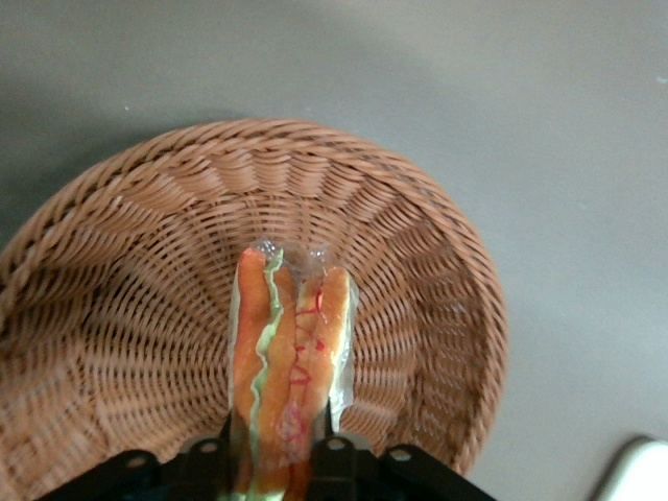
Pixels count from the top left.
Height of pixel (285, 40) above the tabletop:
0.0 cm
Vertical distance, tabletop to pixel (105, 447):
1.6 cm
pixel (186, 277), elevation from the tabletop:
1.6 cm
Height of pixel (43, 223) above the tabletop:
5.3 cm
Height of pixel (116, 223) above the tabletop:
3.5 cm
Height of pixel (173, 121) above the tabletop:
0.0 cm
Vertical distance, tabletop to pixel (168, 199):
3.0 cm
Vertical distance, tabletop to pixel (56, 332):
2.5 cm
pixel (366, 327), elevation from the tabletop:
2.1 cm
